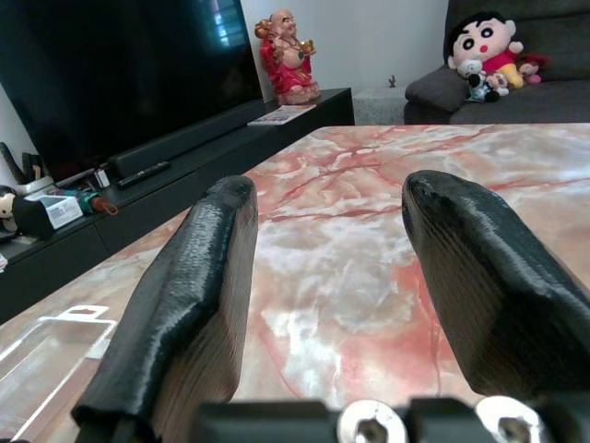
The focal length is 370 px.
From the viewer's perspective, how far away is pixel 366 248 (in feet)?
1.209

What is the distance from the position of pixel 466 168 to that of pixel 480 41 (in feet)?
5.085

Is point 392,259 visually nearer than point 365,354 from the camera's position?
No

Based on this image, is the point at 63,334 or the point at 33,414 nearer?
the point at 33,414

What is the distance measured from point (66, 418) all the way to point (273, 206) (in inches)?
12.36

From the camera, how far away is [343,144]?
67.1cm

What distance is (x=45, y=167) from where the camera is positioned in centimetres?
119.7

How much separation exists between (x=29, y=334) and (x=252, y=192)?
37.7cm

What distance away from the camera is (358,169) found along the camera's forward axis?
554mm

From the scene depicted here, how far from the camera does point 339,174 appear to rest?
547 mm

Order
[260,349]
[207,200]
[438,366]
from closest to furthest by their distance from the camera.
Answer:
[207,200]
[438,366]
[260,349]

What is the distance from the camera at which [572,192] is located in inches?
15.18

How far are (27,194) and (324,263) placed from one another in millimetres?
1191

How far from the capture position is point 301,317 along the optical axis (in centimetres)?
30.0

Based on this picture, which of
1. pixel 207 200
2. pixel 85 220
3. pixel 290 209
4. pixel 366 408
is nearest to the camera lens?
pixel 366 408

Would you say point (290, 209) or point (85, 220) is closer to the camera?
point (290, 209)

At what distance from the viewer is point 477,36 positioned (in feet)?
5.595

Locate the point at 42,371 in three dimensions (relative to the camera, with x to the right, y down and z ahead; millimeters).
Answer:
(-202, 126, 306)

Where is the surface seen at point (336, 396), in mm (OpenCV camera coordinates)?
(28, 113, 233)

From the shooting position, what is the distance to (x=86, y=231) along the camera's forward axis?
101.9cm

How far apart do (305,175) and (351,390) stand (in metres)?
0.378

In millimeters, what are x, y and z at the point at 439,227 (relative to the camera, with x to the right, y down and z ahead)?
(29, 2, 74)

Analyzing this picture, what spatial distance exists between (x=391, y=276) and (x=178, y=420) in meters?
0.285
